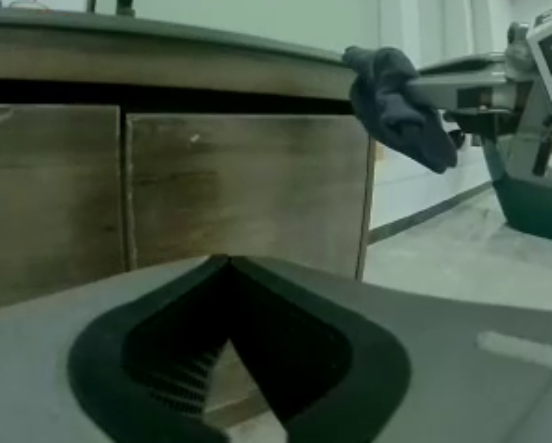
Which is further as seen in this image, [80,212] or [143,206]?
[143,206]

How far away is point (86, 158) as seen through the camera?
0.23 m

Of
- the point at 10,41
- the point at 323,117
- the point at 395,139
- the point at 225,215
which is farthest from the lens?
the point at 323,117

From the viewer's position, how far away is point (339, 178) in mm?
432

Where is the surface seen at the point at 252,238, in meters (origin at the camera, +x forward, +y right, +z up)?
(0.372, -0.029, -0.022)

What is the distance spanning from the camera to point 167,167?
27.6cm

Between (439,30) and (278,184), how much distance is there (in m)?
2.38

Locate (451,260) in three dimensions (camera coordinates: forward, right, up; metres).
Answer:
(1.445, 0.899, -0.243)

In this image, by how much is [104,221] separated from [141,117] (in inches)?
4.54

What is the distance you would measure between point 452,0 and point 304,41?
1759 millimetres

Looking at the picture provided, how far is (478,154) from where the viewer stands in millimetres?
2238

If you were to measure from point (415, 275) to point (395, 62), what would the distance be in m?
1.25

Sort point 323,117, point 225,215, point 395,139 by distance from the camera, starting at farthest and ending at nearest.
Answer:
point 323,117
point 225,215
point 395,139

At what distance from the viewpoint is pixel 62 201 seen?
228 millimetres

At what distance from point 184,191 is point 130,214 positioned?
63mm

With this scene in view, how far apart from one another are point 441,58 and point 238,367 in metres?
2.46

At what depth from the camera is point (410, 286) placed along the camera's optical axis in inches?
49.27

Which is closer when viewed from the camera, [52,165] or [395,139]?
[52,165]

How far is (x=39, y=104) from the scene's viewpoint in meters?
0.18

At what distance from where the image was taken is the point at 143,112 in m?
0.25

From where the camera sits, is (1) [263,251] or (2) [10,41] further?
(1) [263,251]

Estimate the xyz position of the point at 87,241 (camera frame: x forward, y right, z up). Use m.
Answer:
(0.257, -0.189, -0.032)

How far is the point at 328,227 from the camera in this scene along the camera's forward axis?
449 millimetres
